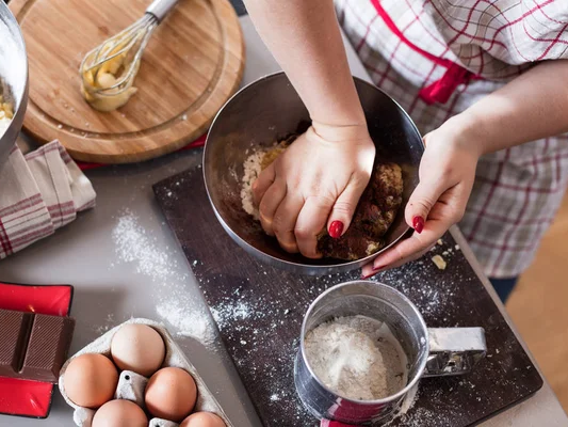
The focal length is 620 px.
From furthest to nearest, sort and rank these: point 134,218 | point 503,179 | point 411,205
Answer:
point 503,179, point 134,218, point 411,205

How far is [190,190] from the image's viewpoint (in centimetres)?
98

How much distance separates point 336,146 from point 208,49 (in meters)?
0.33

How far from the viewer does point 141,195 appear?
1.00m

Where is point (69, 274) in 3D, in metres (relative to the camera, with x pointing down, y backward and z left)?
(0.09, -0.93, 0.32)

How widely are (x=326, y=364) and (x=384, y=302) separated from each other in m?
0.11

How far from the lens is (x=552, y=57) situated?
0.92 metres

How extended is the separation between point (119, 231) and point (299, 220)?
0.29m

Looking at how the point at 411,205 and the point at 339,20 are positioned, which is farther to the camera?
the point at 339,20

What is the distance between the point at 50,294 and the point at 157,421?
0.88 feet

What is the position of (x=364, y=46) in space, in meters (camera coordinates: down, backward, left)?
(-0.31, -1.14, -0.15)

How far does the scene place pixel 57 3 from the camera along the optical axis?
3.53 ft

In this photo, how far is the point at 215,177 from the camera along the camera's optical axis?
92cm

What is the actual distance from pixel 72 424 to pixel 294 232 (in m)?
0.39

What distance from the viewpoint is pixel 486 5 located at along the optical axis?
90 centimetres

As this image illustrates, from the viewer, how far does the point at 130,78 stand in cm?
101

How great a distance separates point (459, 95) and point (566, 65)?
19 centimetres

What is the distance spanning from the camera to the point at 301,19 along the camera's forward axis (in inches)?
31.4

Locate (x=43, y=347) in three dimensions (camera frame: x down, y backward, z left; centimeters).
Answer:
(17, -79, 30)

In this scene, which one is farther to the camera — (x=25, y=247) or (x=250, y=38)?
(x=250, y=38)

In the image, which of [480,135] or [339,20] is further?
[339,20]

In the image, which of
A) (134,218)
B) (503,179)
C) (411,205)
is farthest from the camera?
(503,179)

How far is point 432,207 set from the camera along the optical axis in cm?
88
